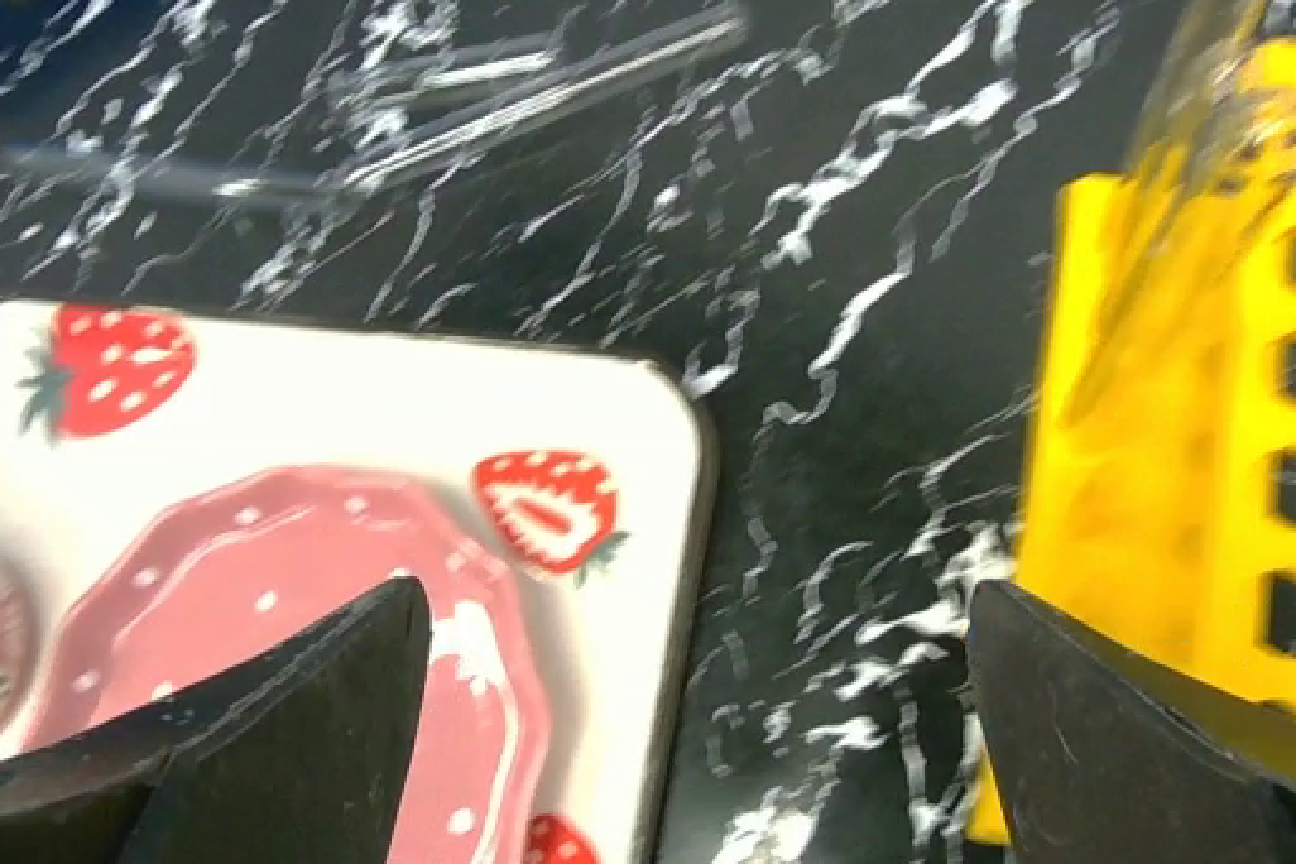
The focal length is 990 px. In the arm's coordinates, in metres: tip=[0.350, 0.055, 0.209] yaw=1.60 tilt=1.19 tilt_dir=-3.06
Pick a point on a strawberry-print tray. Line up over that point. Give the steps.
Strawberry-print tray: at (54, 425)
Where the gripper would land: (791, 706)
Error right in the image ≈ -0.306 m
Error up in the image ≈ 0.121 m
Image right, in the arm's axes = (cos(yaw), sin(yaw)) = (cos(1.60), sin(1.60)) = (-0.029, 1.000)
Image up, in the arm's axes = (-sin(yaw), cos(yaw)) = (-1.000, -0.029)
Move = error right × image right + error up × image up = -0.306 × (-0.029, 1.000) + 0.121 × (-1.000, -0.029) = (-0.112, -0.310) m
Target = tip + move = (0.350, 0.055) + (-0.112, -0.310) = (0.238, -0.255) m
Length of the move = √((-0.112)² + (-0.310)²) = 0.330 m
Lined up to begin with (within 0.02 m)? 0.330 ≥ 0.02, so no
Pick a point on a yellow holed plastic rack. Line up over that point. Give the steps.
Yellow holed plastic rack: at (1160, 539)
Where the gripper would land: (791, 706)
Error right in the image ≈ 0.121 m
Error up in the image ≈ 0.047 m
Image right, in the arm's axes = (cos(yaw), sin(yaw)) = (cos(1.60), sin(1.60)) = (-0.029, 1.000)
Image up, in the arm's axes = (-sin(yaw), cos(yaw)) = (-1.000, -0.029)
Move = error right × image right + error up × image up = 0.121 × (-0.029, 1.000) + 0.047 × (-1.000, -0.029) = (-0.051, 0.120) m
Target = tip + move = (0.350, 0.055) + (-0.051, 0.120) = (0.299, 0.175) m
Length of the move = √((-0.051)² + 0.120²) = 0.130 m
Lined up to begin with (within 0.02 m)? 0.130 ≥ 0.02, so no
